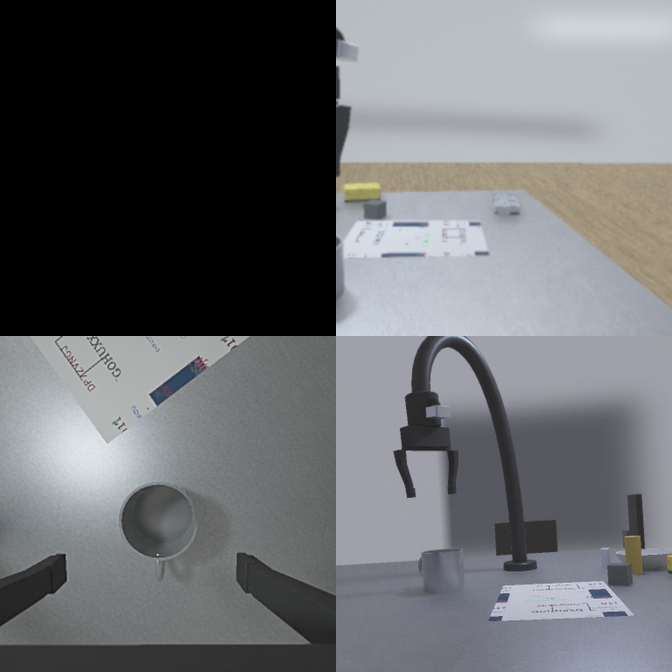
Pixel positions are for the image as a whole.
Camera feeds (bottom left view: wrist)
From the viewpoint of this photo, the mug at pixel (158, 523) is 35.2 centimeters away.
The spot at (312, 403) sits 33.4 centimeters from the camera.
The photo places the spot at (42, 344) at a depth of 34.7 centimeters.
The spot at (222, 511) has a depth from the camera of 35.0 centimeters.
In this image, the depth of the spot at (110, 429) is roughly 35.0 centimeters.
